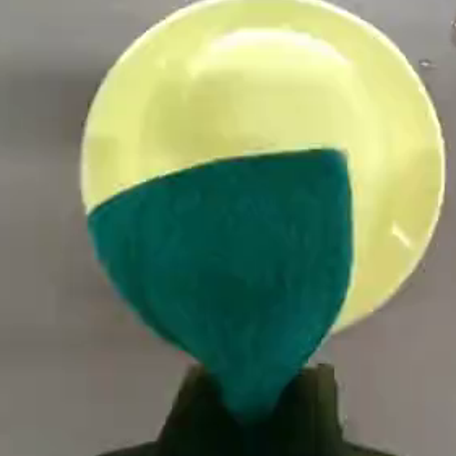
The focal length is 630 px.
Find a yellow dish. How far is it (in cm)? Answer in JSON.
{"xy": [242, 73], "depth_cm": 23.3}
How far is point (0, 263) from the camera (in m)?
0.258
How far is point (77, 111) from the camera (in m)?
0.243
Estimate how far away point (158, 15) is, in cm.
23.4
